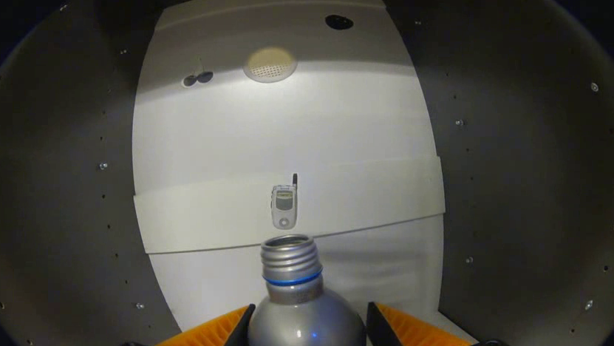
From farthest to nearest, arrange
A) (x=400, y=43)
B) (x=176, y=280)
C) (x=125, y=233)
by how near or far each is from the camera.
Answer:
(x=400, y=43), (x=176, y=280), (x=125, y=233)

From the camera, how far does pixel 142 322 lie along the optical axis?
0.458ft

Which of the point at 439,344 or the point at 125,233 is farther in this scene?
the point at 125,233

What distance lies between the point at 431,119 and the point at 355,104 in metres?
0.09

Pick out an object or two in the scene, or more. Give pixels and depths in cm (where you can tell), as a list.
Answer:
- cabinet (46, 216)
- small phone sticker (284, 203): 21.7 cm

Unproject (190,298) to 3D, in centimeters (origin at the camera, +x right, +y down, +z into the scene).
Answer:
(-12.9, 14.7, 19.8)

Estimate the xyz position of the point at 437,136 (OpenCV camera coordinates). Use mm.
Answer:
(142, -50, 231)

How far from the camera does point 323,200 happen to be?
220mm

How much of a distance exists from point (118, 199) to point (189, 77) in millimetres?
168

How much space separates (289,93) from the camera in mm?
236

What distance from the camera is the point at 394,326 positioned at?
0.305ft

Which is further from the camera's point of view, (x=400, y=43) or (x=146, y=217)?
(x=400, y=43)

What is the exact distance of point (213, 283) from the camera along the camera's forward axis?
20.2cm

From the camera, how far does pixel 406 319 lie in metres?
0.10

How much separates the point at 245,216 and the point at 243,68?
18.4 centimetres

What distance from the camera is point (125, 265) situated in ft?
0.52

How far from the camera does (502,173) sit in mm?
142
